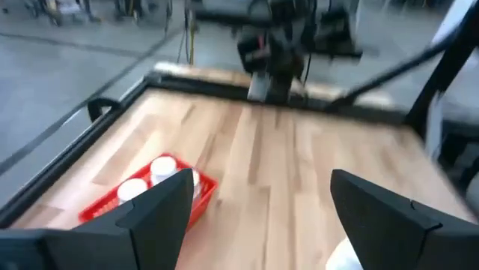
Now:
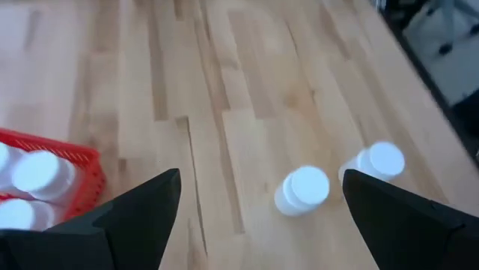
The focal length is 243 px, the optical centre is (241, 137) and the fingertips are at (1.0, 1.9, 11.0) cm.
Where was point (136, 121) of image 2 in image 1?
[235, 180]
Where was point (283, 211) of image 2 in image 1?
out of view
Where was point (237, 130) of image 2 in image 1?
[304, 208]
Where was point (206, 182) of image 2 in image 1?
[273, 237]
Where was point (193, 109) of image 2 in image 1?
[274, 184]
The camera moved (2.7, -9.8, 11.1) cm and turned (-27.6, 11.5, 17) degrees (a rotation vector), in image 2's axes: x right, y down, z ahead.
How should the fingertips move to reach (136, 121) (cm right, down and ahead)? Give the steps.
Same point in image 1: (235, 180)
Lens distortion: small
With the camera's turn undone = (235, 180) rotated by (27.6, -11.5, -17) degrees = (180, 69)
Disparity in y = 69 − 121 = -52 px
Pixels from centre = 69 − 137 = -68 px
Depth = (focal length × move down − pixels from centre × move ahead) ÷ disparity = (243 × (-9.8) − (-68) × 11.1) ÷ (-52) = (-2381.4 − (-754.8)) ÷ (-52) = -1626.6 ÷ (-52) = 31.3 cm
Right of the camera = (x − centre x) × depth ÷ focal length = (136 − 241) × 31.3 ÷ 243 = -13.5 cm
Down from the camera = (y − centre y) × depth ÷ focal length = (121 − 137) × 31.3 ÷ 243 = -2.1 cm
From the fingertips = (right, down, depth) − fingertips = (-13.5, -2.1, 31.3) − (1.0, 1.9, 11.0) = (-14.5, -4.0, 20.3) cm
Is that point where the fingertips would close? no
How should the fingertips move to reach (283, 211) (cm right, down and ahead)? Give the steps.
Same point in image 1: out of view, so can't triangulate
Depth by eye ≈ 26.6 cm
Right of the camera = (x − centre x) × depth ÷ focal length = (283 − 241) × 26.6 ÷ 243 = 4.6 cm
Down from the camera = (y − centre y) × depth ÷ focal length = (211 − 137) × 26.6 ÷ 243 = 8.1 cm
From the fingertips = (right, down, depth) − fingertips = (4.6, 8.1, 26.6) − (1.0, 1.9, 11.0) = (3.6, 6.2, 15.6) cm
Is that point where the fingertips would close? no
